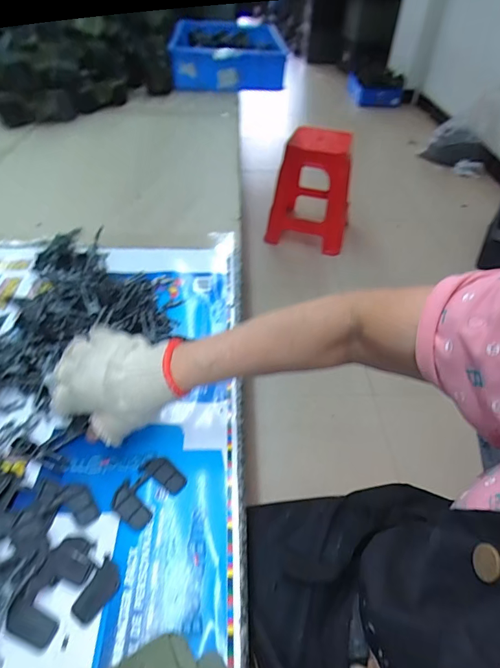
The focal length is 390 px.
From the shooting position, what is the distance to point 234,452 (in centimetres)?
42.3

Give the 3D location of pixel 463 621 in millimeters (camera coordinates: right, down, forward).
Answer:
(96, 129, 175)

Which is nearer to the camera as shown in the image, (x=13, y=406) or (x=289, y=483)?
(x=13, y=406)

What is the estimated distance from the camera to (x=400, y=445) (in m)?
1.154

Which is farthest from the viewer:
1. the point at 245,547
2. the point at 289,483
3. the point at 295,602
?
the point at 289,483

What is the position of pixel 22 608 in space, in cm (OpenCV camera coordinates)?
(-18.4, 22.1, 31.6)

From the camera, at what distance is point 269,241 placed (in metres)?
1.935

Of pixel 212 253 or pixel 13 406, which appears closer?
pixel 13 406

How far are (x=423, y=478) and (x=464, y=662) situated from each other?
1122 millimetres

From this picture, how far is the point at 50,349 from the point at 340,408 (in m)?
0.884

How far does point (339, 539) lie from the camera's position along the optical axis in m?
0.459

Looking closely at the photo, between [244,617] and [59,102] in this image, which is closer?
[244,617]

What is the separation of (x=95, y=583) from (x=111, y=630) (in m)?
0.038

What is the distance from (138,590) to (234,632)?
0.087 m

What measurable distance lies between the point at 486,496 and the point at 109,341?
13.85 inches

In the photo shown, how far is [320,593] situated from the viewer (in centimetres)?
42.1

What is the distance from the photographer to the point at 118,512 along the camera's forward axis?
1.209ft

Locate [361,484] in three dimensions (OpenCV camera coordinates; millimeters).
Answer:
(345, 466, 1212)

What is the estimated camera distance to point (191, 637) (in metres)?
0.310

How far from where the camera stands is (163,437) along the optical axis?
0.426m

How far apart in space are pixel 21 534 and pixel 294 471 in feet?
3.185

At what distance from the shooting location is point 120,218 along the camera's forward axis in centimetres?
105.6

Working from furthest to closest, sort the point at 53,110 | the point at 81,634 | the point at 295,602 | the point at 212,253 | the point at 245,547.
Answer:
the point at 53,110 → the point at 212,253 → the point at 295,602 → the point at 245,547 → the point at 81,634
